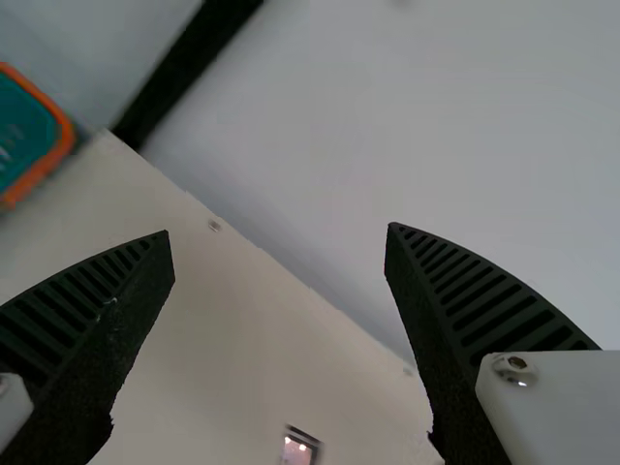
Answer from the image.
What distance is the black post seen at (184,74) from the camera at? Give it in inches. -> Roughly 18 in.
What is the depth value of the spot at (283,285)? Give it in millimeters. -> It's about 598 mm away.
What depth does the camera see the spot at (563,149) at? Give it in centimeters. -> 46 cm or so.
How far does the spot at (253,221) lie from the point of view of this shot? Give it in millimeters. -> The camera is 630 mm from the spot at (253,221).
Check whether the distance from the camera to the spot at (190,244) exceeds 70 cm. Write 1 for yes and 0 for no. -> 0
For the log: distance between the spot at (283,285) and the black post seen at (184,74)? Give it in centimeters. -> Looks like 33 cm.
